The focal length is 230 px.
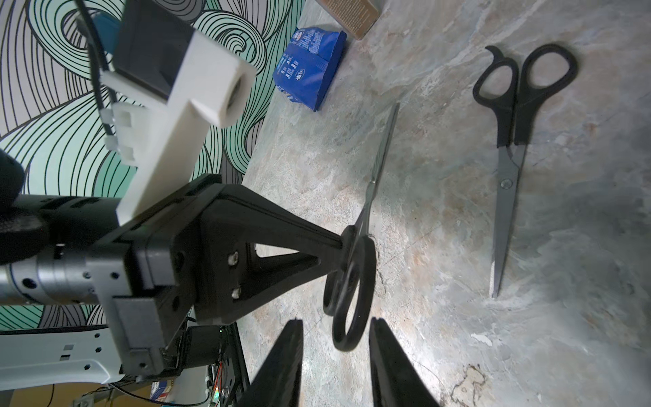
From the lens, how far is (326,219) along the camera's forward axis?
0.919 feet

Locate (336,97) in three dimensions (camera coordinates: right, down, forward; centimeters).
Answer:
(0.8, -13.2, 31.5)

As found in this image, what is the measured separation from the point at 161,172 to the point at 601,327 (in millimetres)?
219

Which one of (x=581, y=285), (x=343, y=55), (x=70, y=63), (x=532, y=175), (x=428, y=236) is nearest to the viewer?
(x=581, y=285)

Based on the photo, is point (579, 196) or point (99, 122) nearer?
point (579, 196)

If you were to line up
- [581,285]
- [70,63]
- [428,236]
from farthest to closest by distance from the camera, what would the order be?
[70,63], [428,236], [581,285]

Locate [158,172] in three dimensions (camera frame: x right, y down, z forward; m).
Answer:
(-0.080, -0.012, 0.106)

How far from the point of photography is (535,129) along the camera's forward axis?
0.462ft

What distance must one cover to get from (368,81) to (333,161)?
96 mm

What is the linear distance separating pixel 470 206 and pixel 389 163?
3.28 inches

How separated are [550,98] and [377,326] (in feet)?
0.537

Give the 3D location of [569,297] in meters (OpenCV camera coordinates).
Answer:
(0.122, 0.047, 0.117)

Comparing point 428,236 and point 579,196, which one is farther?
point 428,236

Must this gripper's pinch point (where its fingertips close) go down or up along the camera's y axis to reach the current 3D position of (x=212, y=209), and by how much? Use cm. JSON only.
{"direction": "up", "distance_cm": 4.6}

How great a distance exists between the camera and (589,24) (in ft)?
0.430

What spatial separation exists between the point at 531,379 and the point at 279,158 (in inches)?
15.30

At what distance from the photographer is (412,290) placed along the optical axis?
0.592 ft

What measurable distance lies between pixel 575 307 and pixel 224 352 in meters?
0.478

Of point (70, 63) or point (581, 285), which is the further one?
point (70, 63)

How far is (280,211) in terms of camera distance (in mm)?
136

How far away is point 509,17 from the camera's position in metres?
0.165

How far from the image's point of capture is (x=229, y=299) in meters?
0.120

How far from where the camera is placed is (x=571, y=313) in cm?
11.6

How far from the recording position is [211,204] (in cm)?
11.8

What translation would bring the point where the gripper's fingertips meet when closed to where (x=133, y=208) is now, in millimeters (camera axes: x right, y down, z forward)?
(-90, -47, 8)

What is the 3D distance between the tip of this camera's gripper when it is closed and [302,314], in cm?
20.0

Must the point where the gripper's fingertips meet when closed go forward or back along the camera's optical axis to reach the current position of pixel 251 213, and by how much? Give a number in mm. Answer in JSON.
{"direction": "forward", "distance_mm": 29}
